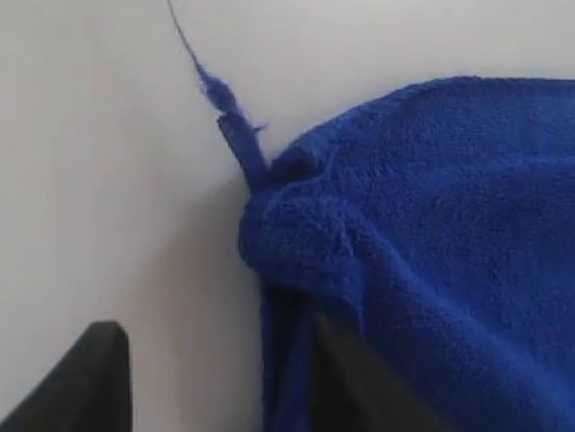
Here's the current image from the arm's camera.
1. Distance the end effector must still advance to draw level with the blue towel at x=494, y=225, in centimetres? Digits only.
8.9
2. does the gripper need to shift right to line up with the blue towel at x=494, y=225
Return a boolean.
True
